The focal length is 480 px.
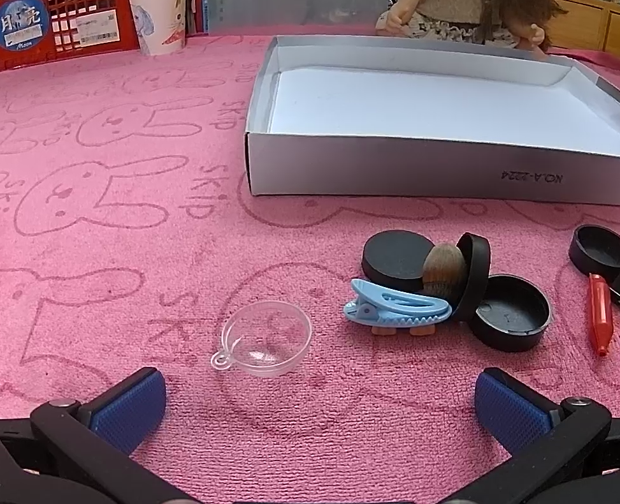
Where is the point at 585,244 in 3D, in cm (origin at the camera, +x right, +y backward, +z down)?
(13.9, -21.2, -0.4)

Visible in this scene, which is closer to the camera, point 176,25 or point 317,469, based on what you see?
point 317,469

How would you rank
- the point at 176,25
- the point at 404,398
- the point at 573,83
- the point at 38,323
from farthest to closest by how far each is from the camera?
the point at 176,25
the point at 573,83
the point at 38,323
the point at 404,398

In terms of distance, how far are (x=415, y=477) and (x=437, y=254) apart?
84mm

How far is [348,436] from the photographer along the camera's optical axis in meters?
0.146

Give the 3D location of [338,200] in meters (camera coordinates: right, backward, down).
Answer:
(0.015, -0.249, -0.027)

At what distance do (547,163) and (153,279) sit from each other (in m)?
0.209

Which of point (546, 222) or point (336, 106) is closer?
point (546, 222)

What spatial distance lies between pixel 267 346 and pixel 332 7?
0.509 metres

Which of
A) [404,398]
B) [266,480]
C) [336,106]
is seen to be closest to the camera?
[266,480]

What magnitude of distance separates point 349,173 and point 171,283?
0.105m

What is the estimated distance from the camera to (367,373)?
6.49 inches

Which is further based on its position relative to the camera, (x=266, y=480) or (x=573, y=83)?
(x=573, y=83)

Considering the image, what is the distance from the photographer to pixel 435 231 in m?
0.230

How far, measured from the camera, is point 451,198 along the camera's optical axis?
0.819 feet

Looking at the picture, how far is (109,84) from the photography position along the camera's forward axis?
428 mm

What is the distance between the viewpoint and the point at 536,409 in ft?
0.329

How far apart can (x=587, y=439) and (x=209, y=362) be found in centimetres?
13.0

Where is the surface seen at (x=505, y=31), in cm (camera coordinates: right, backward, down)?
(21.9, -46.5, -25.0)

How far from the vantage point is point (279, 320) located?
185mm

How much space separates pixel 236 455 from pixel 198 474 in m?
0.014

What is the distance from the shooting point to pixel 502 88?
399mm

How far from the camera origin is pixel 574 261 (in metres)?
0.208
